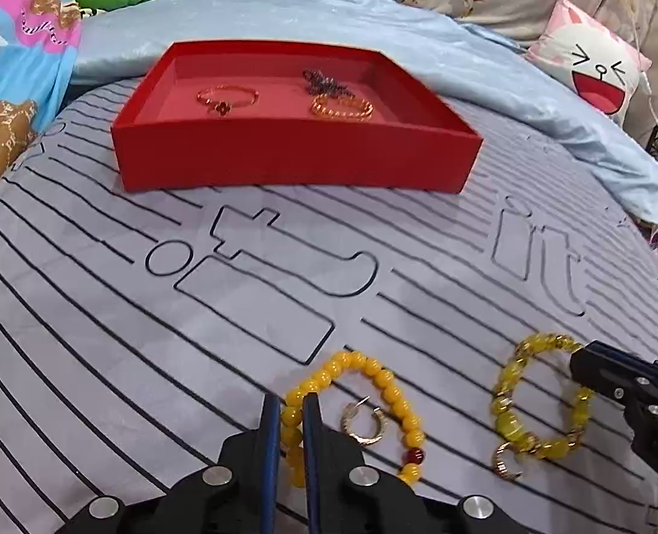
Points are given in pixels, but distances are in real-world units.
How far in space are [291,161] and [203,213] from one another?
0.204ft

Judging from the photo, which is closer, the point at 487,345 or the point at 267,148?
the point at 487,345

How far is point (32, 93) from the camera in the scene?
277 millimetres

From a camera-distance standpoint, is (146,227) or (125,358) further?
(146,227)

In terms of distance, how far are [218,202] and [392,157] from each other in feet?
0.374

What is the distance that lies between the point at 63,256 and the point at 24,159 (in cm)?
16.0

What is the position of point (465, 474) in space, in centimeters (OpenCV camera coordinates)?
(5.9, 8.4, 12.9)

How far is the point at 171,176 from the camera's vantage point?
21.1 centimetres

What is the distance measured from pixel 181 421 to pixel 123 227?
12.2cm

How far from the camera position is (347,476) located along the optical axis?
75 millimetres

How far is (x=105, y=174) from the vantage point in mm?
223

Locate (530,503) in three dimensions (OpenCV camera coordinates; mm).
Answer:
(93, 100, 122)

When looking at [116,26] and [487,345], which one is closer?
[487,345]

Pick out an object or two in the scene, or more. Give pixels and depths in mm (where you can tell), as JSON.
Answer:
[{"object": "small gold ring", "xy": [506, 461]}, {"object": "gold hoop earring", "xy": [366, 425]}, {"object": "twisted gold bracelet", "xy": [341, 105]}, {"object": "yellow round-bead bracelet", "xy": [352, 362]}, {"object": "red tray", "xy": [290, 157], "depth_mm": 220}, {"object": "yellow crystal-bead bracelet", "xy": [505, 400]}]

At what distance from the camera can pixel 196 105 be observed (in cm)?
31.3

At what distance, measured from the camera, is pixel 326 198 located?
234 mm

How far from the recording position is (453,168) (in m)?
0.248

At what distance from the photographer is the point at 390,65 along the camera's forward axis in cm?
36.6
